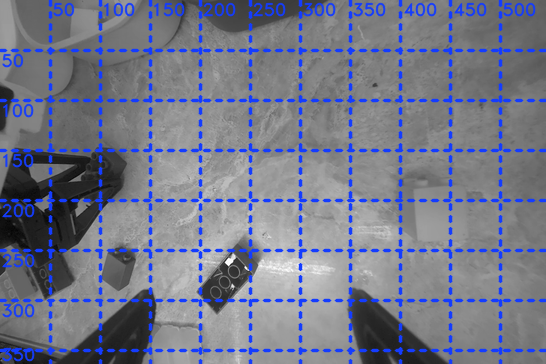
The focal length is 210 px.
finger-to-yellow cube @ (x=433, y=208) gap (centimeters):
15
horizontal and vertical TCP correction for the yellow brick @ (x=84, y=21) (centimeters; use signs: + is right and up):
-17, 13
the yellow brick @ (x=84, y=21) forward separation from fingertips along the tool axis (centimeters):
20
